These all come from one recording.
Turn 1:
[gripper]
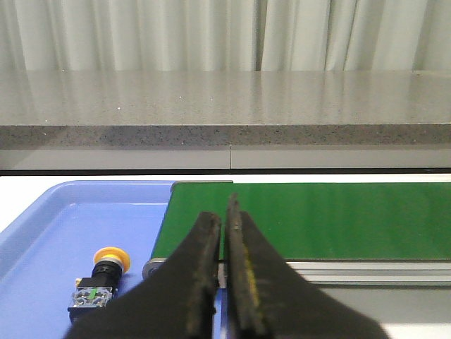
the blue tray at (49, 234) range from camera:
46 centimeters.
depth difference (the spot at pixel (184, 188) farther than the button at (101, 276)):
8 centimeters.
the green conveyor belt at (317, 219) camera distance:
36 centimeters.
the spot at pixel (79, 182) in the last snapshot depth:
53 centimeters.
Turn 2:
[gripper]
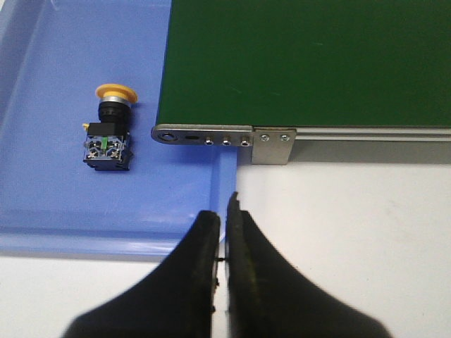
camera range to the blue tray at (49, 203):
32 centimeters.
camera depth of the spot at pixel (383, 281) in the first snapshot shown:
31 centimeters.
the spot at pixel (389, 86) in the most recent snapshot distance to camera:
27 centimeters.
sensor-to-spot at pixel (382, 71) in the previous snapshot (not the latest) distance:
112 centimeters.
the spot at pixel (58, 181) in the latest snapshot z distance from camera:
33 centimeters.
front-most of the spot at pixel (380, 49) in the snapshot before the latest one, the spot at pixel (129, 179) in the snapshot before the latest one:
The spot at pixel (129, 179) in the snapshot before the latest one.
